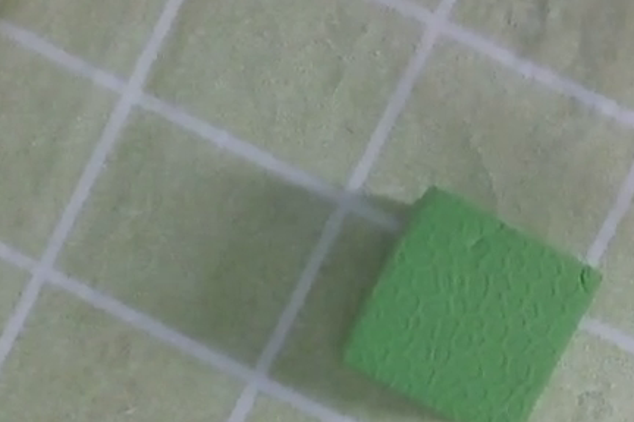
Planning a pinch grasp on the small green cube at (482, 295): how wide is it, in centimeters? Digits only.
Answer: 3.4
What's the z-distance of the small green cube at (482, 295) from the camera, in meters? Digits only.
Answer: 0.233
